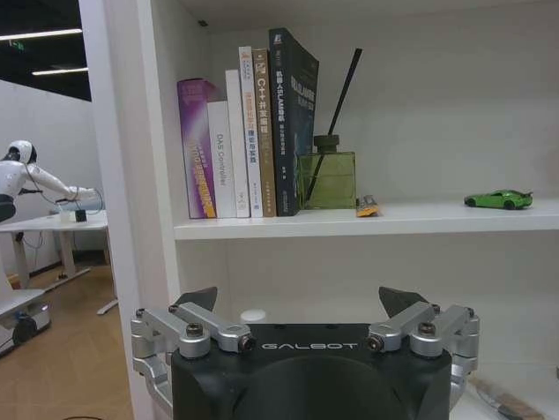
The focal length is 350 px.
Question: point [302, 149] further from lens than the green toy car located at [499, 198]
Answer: Yes

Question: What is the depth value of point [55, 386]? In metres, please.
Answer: That's 1.882 m.

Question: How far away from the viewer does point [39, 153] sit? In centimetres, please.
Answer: Looks like 379.0 cm.

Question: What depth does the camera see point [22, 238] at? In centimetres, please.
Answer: Its depth is about 306.8 cm.

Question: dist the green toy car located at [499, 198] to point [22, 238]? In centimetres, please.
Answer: 368.8 cm or so.

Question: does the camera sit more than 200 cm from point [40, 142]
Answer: Yes

